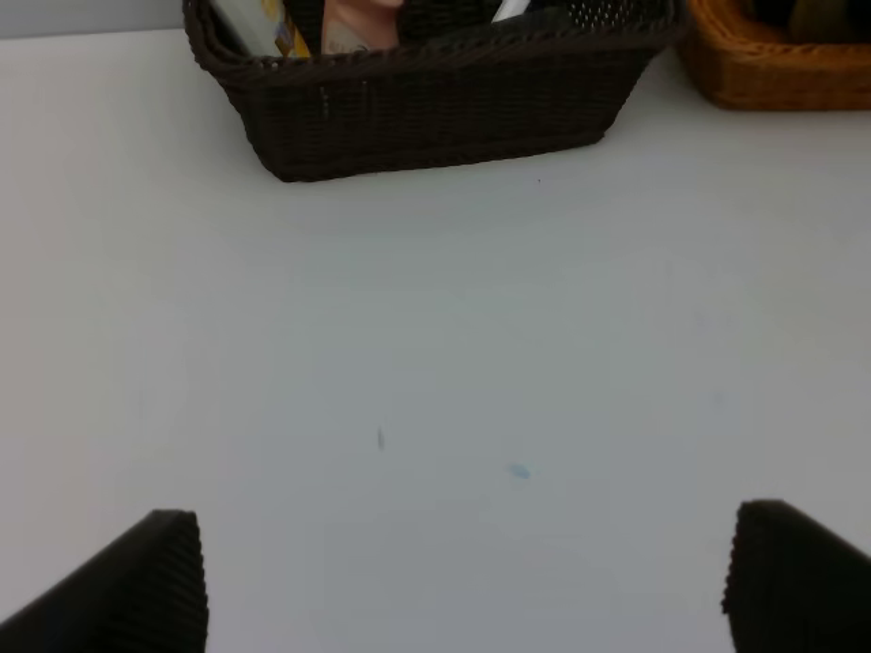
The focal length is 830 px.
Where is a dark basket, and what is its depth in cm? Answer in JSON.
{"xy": [436, 102], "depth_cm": 39.4}
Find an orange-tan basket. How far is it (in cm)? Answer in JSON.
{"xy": [776, 75], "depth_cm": 45.3}
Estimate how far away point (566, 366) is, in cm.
36.5
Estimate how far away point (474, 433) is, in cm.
33.9
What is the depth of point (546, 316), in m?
0.383
